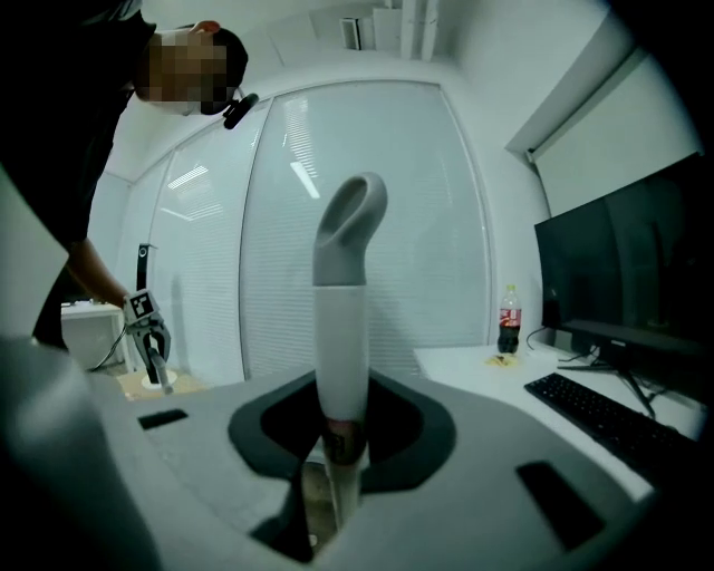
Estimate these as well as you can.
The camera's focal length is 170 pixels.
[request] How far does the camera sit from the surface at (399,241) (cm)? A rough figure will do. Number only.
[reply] 65
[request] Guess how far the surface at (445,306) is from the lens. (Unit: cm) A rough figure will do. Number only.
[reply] 63
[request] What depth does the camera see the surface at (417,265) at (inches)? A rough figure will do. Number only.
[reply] 25
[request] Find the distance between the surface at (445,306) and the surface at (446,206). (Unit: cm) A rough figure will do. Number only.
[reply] 42
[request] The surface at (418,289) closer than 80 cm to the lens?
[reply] Yes
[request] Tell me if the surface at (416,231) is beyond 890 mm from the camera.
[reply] No
